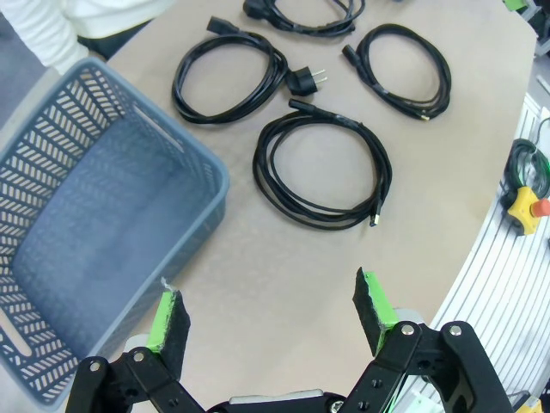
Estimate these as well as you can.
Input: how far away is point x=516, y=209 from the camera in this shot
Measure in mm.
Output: I'd say 518 millimetres.
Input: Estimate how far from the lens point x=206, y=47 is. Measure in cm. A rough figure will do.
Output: Point x=206, y=47 sits about 39 centimetres away.
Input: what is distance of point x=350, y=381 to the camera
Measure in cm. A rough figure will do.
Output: It's 35 centimetres away.
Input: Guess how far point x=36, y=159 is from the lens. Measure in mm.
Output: It's about 284 millimetres away.
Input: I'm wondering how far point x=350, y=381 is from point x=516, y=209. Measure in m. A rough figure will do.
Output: It's about 0.49 metres.
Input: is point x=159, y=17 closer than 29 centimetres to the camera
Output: no
